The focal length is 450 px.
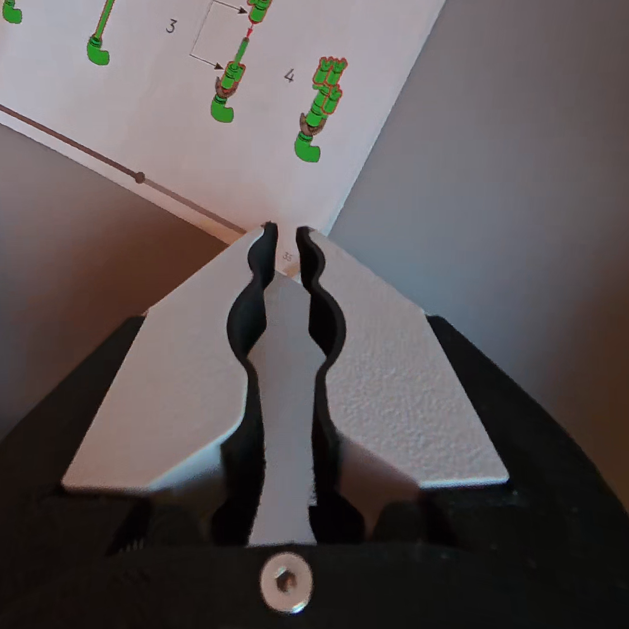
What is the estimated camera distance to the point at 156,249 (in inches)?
7.18

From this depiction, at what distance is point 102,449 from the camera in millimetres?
70

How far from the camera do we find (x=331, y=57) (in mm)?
157

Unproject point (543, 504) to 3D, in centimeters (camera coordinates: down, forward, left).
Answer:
(2.5, 6.6, -3.1)

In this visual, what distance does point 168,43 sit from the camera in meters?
0.170

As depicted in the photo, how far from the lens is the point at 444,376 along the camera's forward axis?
3.30 inches

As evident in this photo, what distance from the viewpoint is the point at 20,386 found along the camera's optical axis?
206mm

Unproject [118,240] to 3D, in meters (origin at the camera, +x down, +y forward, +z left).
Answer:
(-0.033, 0.186, 0.084)

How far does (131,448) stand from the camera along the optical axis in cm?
7.0

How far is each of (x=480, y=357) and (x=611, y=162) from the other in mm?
99

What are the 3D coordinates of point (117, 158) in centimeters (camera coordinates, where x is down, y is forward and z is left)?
(-6.8, 18.1, 8.5)

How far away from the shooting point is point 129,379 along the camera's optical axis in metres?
0.081

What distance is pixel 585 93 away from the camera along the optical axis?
0.461ft
